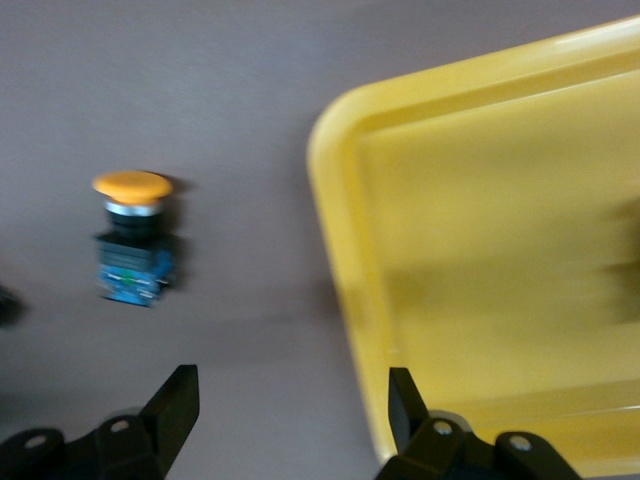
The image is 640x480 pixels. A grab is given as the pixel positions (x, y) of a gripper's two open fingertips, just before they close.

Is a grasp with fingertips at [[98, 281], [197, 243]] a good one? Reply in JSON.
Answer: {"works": true}

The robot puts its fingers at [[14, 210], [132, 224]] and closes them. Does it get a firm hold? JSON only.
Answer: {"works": false, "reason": "finger_hits_object"}

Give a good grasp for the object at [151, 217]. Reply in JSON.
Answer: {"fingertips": [[98, 224], [186, 241]]}

